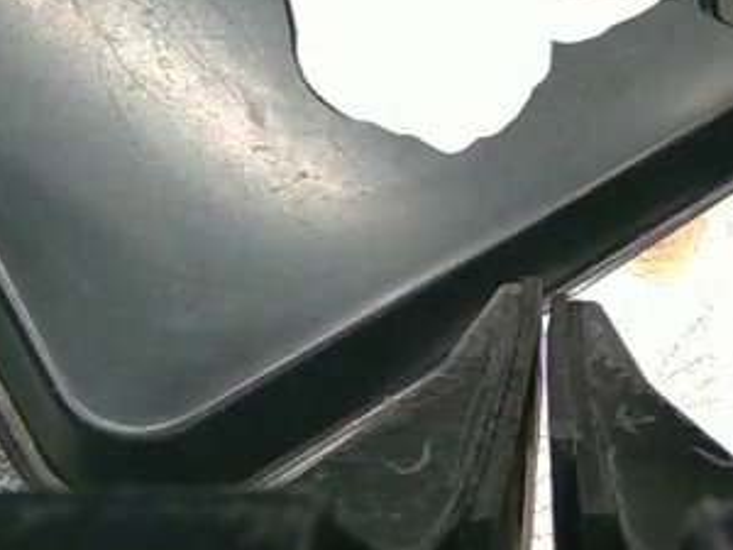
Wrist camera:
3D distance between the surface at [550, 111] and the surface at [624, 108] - 29 millimetres
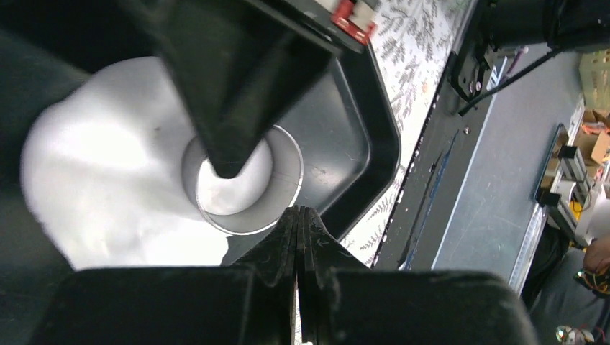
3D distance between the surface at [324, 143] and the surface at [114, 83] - 155 millimetres
